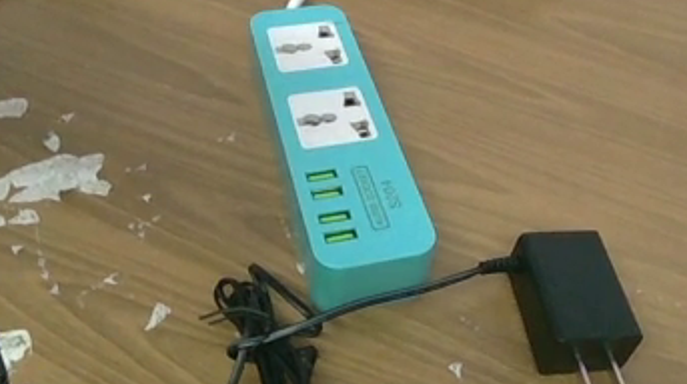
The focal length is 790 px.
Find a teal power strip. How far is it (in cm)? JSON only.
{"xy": [339, 149], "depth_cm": 33.1}
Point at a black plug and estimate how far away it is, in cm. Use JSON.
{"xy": [577, 303], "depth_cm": 28.9}
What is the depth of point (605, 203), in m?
0.361
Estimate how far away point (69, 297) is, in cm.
30.5
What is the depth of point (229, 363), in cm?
29.0
